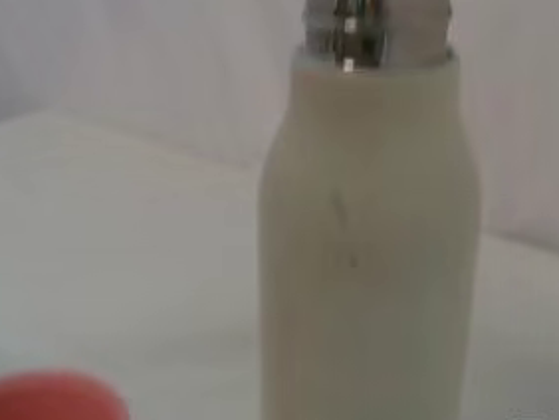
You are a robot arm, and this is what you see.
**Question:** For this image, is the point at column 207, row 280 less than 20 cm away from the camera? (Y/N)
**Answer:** N.

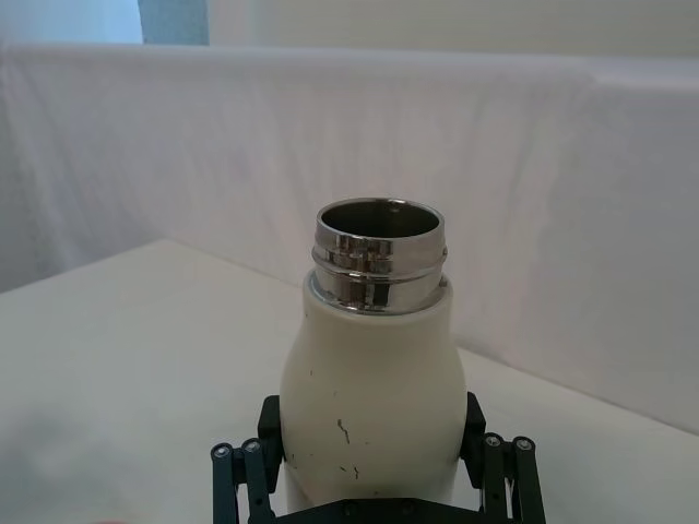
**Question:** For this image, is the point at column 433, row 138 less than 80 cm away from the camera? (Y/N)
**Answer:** Y.

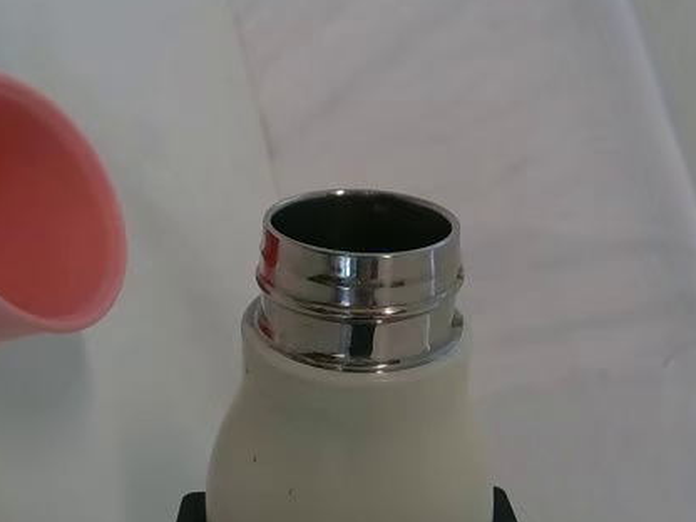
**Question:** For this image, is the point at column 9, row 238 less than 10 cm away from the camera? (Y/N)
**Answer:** N.

